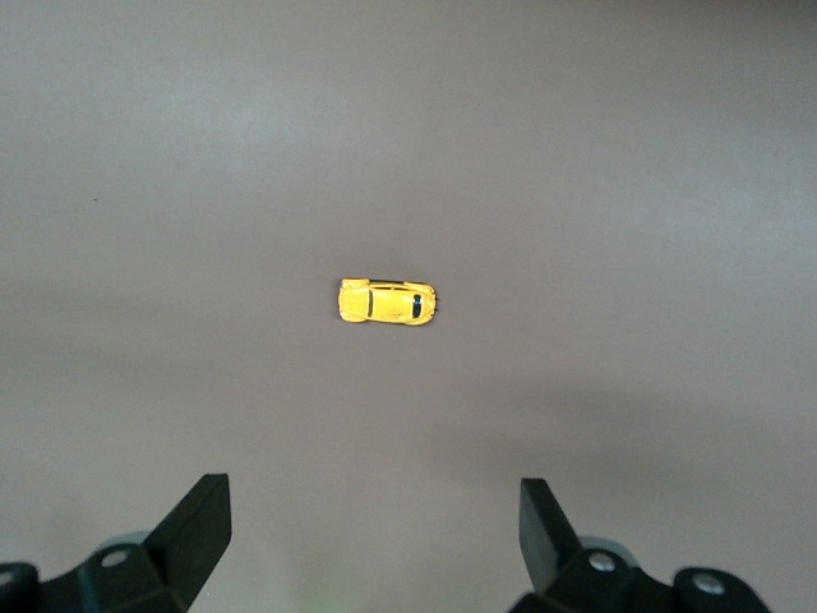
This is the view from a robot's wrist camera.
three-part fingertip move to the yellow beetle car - 0.009 m to the right, 0.023 m up and 0.370 m forward.
